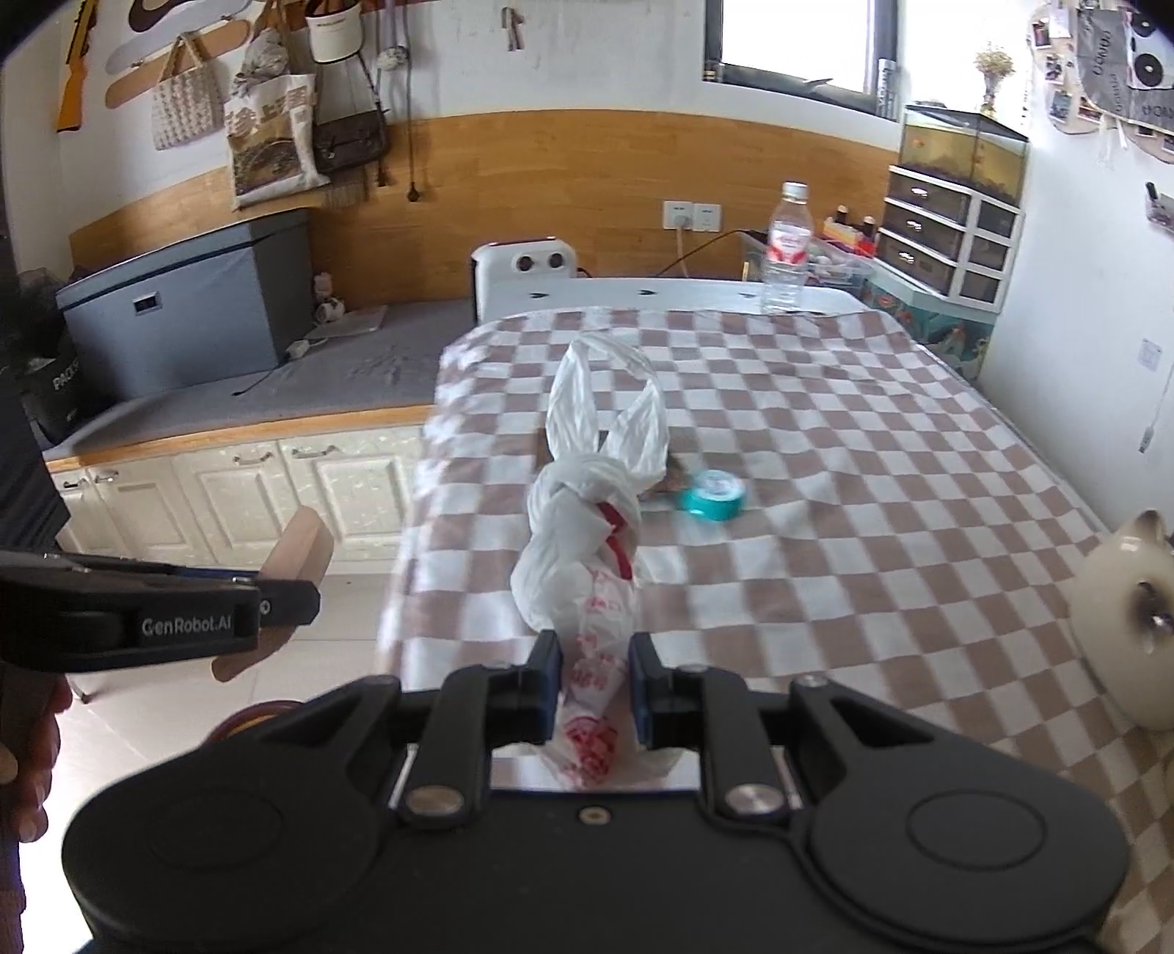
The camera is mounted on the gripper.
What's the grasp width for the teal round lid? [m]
0.046
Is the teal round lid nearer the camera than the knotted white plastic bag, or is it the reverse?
knotted white plastic bag
